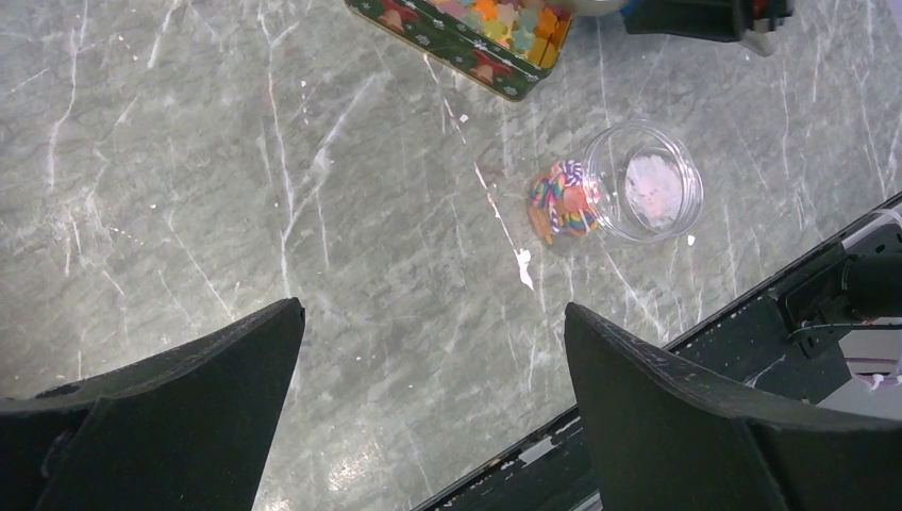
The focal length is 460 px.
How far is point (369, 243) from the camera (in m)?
0.35
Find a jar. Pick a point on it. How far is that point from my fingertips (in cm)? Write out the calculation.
Where the fingertips would meet: pixel (430, 312), depth ≈ 14.9 cm
Jar: pixel (621, 191), depth ≈ 41.4 cm
Ahead = object depth - fingertip depth = 41.4 - 14.9 = 26.5 cm
Right of the fingertips ≈ 16.1 cm
Down from the fingertips ≈ -7.8 cm
Total distance = √(ahead² + right² + down²) = √(26.5² + 16.1² + (-7.8)²) = 32.0 cm
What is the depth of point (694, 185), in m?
0.43
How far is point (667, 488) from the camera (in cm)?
7.8
